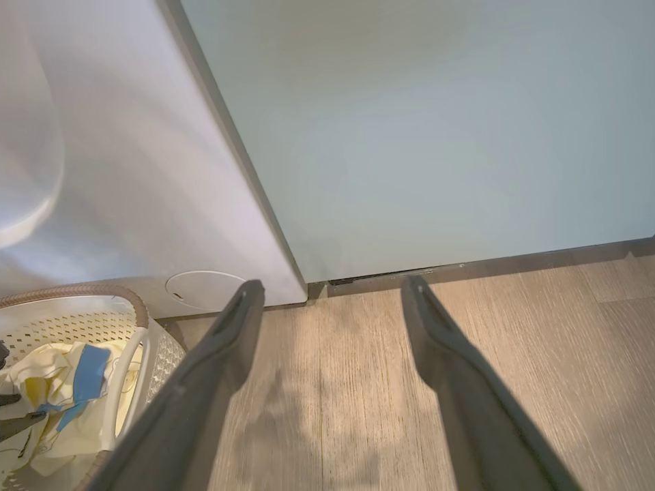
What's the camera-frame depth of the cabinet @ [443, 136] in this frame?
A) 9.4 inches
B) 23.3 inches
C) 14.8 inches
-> A)
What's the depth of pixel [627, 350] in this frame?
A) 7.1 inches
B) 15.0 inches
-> B)
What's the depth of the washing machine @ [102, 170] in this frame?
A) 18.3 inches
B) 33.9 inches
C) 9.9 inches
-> C)
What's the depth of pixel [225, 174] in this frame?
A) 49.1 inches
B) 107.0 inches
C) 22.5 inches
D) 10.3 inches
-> D)
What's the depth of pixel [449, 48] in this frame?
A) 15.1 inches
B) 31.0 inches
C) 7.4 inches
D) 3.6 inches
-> C)
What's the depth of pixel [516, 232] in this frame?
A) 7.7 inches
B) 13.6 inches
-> B)
